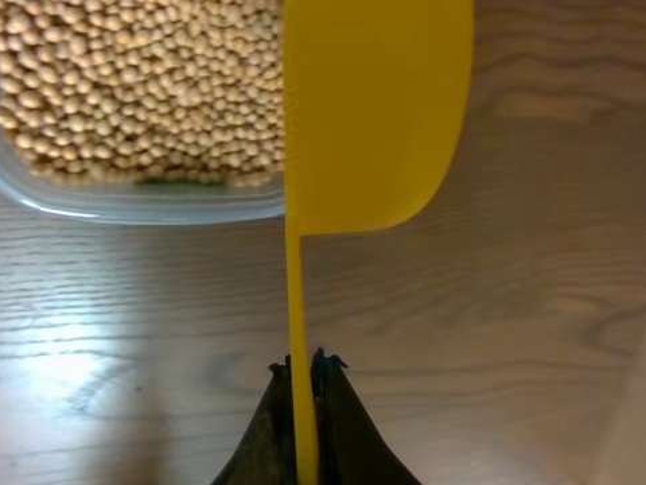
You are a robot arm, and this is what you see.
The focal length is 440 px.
* **point-to-point distance the surface at 615,158–the surface at 563,82:** 10.2 cm.
* **point-to-point distance the surface at 28,421–the surface at 416,438:** 33.6 cm.
* **point-to-point distance the surface at 98,328–the surface at 187,443:** 12.3 cm.
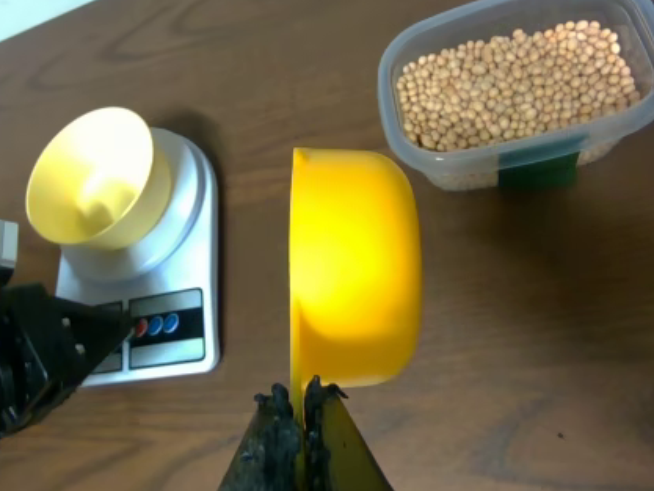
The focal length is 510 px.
* **point-to-point distance the yellow plastic measuring spoon located at 355,264–the surface at 247,253:** 30.0 cm.
* **point-to-point distance the surface at 184,178–the surface at 552,151:** 26.3 cm.
* **point-to-point distance the surface at 57,273–the surface at 471,334:** 36.7 cm.
